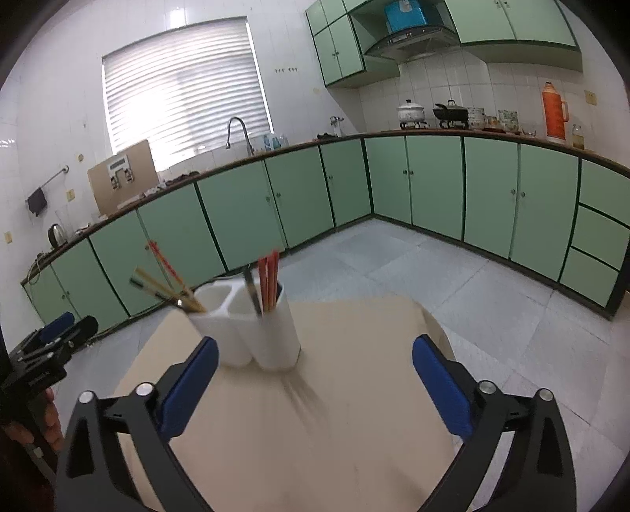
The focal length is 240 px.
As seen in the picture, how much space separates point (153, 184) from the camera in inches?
54.57

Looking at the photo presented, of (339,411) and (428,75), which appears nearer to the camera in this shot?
(339,411)

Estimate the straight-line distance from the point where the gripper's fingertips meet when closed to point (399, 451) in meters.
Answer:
0.206

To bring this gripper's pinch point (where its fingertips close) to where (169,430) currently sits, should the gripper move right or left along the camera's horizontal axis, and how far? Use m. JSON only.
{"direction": "left", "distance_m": 0.052}

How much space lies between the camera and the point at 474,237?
1.307 meters

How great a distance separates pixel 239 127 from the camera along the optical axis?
1.814 meters

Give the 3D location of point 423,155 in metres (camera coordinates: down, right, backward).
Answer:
(-0.761, 0.732, -1.384)

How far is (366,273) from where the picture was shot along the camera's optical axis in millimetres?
1436

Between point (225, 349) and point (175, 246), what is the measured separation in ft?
4.576

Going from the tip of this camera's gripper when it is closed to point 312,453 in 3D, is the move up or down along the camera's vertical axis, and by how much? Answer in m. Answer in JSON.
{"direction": "down", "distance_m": 0.180}

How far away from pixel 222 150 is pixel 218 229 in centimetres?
82.5

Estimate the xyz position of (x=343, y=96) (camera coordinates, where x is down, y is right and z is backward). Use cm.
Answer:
(-186.8, 31.2, -212.9)

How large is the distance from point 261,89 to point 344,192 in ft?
4.199

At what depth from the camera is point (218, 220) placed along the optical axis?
152.6 cm

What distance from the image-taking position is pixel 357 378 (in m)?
0.307

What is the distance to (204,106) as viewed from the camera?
158.4 centimetres

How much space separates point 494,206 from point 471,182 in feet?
0.661

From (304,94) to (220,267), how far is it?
72.20 inches

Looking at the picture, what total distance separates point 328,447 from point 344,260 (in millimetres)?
1435

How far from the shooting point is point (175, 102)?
1.443m

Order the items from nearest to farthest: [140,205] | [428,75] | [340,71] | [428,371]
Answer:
1. [428,371]
2. [140,205]
3. [428,75]
4. [340,71]

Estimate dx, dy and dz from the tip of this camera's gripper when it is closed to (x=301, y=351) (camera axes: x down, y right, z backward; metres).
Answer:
(0.098, -0.024, -0.244)

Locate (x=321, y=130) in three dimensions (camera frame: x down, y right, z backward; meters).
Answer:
(-1.403, 0.068, -2.180)

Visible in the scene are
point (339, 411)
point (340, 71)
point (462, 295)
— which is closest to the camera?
point (339, 411)

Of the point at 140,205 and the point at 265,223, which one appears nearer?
the point at 140,205

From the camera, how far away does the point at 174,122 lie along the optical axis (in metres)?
1.514
